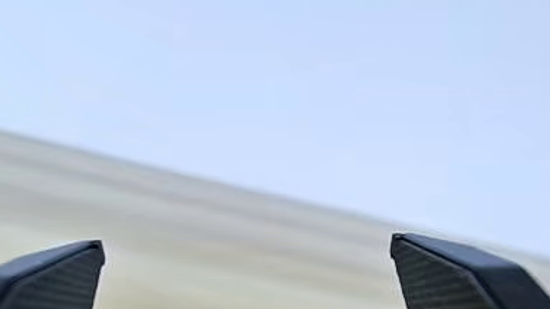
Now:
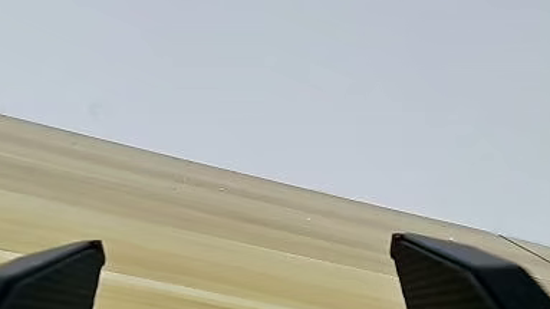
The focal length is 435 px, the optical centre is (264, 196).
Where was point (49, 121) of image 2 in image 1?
[44, 143]
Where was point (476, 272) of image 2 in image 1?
on the gripper
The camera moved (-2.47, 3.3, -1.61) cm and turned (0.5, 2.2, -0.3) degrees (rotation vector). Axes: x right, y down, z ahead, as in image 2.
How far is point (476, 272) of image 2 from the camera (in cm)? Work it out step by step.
In image 1: it moves with the camera, so can't triangulate
Depth ≈ 7.0 cm
